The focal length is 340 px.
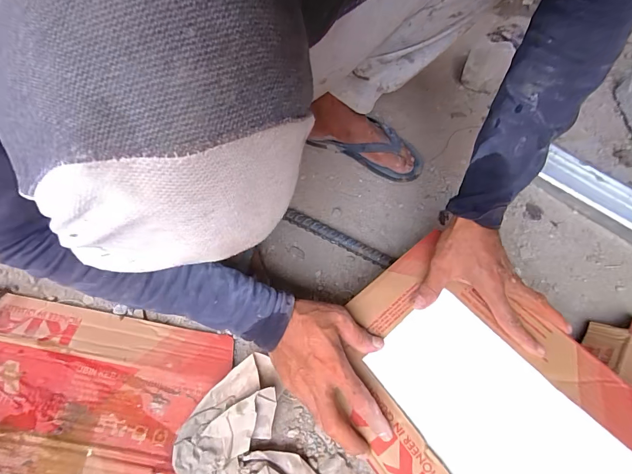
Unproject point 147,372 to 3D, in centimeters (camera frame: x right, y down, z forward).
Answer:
(-22.0, 17.7, 44.9)

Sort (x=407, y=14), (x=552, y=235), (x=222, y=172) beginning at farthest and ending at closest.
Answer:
(x=552, y=235)
(x=407, y=14)
(x=222, y=172)

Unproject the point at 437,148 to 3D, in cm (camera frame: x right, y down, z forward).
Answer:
(25.1, -18.1, 70.6)

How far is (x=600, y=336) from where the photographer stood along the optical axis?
50.9 cm

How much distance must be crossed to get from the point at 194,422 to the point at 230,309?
0.169 m

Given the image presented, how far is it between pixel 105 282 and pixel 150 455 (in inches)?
9.41

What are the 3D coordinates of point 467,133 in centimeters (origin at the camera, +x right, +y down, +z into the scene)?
(32.9, -22.4, 74.8)

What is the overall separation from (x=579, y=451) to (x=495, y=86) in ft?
2.385

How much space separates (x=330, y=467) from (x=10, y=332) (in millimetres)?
454

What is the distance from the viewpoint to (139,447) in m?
0.412

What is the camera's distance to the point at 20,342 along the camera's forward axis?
45.1 cm

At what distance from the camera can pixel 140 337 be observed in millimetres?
470

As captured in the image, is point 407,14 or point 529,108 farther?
point 407,14

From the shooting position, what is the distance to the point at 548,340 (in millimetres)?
393

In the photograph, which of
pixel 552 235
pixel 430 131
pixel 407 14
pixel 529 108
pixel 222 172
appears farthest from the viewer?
pixel 430 131

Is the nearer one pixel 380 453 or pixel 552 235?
pixel 380 453

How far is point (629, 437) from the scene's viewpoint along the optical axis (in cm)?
34.1

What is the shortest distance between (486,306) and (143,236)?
15.16 inches

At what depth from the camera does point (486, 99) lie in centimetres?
81.5

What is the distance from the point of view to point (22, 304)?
0.476 meters

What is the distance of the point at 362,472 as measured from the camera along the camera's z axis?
0.431 meters

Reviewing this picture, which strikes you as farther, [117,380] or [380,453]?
[117,380]

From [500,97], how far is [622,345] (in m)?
0.401
